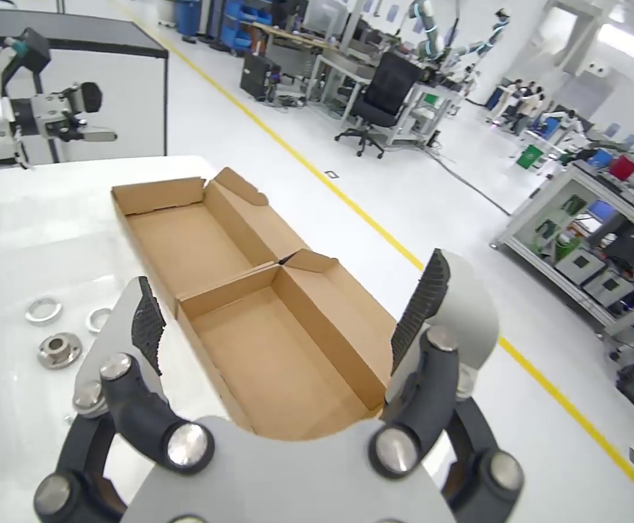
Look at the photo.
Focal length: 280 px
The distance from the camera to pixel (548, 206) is 2.499 m.
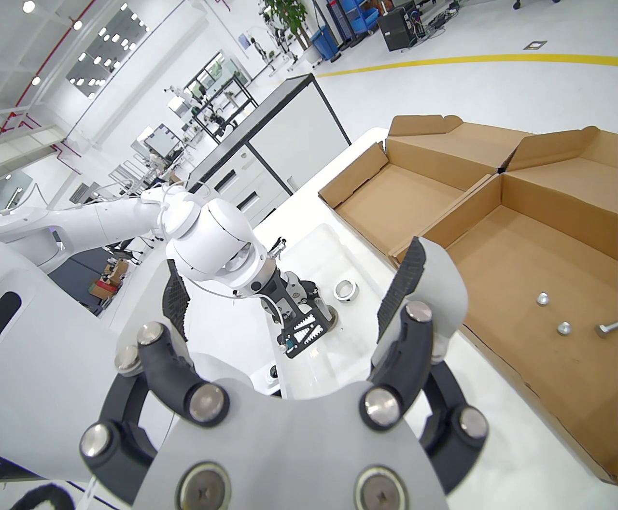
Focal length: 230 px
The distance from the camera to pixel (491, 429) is 0.238 m.
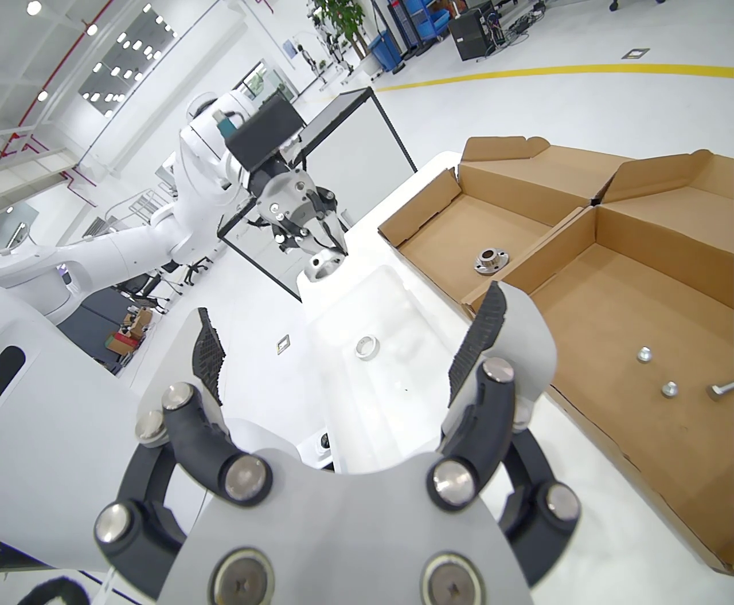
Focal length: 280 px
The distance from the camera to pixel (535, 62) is 2.094 m.
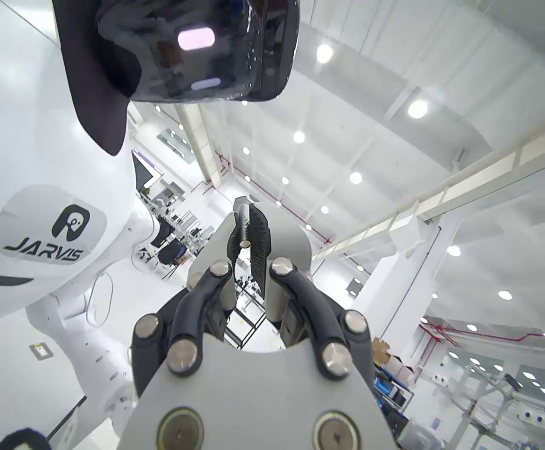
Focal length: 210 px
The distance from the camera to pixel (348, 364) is 0.054 m.
